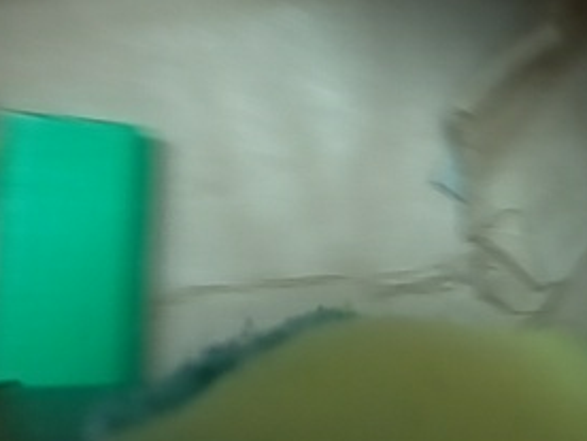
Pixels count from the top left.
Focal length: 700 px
Estimate depth: the green sponge at pixel (64, 254).
a) 6.6 cm b) 65.4 cm c) 30.4 cm d) 14.2 cm
d
what depth is the spot at (303, 22) at
a) 33.8 cm b) 14.9 cm c) 22.5 cm
b
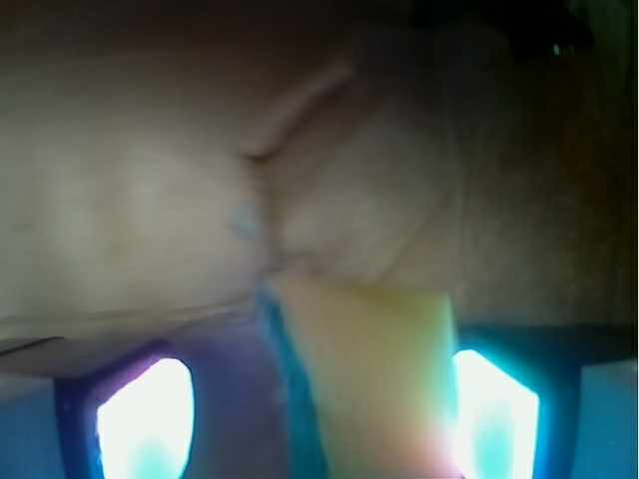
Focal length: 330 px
Estimate depth: the spot at (92, 100).
a) 16.2 cm b) 7.4 cm c) 3.4 cm
b
what depth is the spot at (108, 222) at
a) 5.0 cm b) 7.4 cm c) 10.9 cm
b
